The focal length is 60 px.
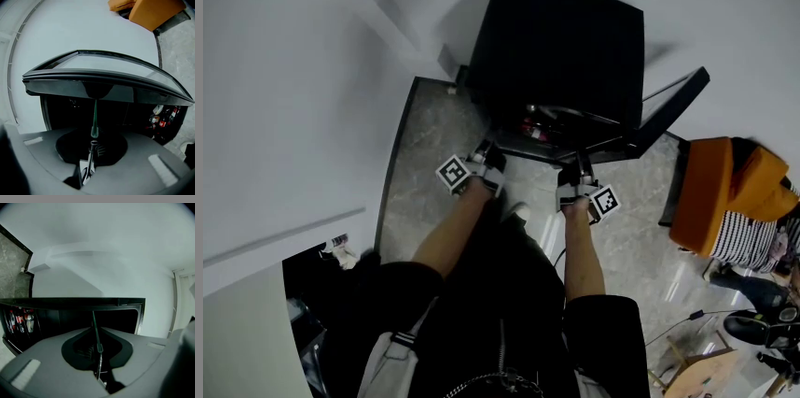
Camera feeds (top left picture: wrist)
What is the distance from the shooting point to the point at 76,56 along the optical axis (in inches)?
9.30

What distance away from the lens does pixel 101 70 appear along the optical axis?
7.7 cm

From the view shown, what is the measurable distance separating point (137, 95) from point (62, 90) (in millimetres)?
122

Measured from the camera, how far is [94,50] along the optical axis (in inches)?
12.54

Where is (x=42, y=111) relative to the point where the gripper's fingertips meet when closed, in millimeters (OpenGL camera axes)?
(-171, 2, -38)

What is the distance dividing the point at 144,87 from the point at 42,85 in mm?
170

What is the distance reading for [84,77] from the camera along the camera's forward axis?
0.071 meters

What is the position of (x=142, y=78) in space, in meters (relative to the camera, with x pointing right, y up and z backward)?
(0.069, 0.027, -0.073)

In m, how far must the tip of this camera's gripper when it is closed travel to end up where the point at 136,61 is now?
0.476

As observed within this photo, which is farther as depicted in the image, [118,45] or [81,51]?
[118,45]

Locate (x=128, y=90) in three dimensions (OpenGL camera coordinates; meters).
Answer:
(0.047, 0.011, -0.080)

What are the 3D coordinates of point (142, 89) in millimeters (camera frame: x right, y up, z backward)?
(72, 12, -78)

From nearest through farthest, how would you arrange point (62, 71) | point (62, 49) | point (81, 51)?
point (62, 71), point (81, 51), point (62, 49)

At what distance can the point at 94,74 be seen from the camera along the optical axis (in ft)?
0.233

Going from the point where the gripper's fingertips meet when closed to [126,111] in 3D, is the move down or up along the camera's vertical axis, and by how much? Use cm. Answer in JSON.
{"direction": "down", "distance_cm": 7.1}

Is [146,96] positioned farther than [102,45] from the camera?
No

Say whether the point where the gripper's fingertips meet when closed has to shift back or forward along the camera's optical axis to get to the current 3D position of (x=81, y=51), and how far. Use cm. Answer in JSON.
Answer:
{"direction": "forward", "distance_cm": 20.3}

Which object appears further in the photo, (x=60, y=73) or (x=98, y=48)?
(x=98, y=48)

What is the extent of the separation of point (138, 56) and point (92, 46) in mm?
462

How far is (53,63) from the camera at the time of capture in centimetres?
14.0

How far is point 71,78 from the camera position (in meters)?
0.072

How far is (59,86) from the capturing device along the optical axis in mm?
78

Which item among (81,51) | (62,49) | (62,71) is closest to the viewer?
(62,71)

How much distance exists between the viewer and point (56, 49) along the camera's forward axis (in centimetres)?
40.3

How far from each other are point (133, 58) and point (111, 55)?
16.8 centimetres

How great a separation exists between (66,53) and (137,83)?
1.023 feet
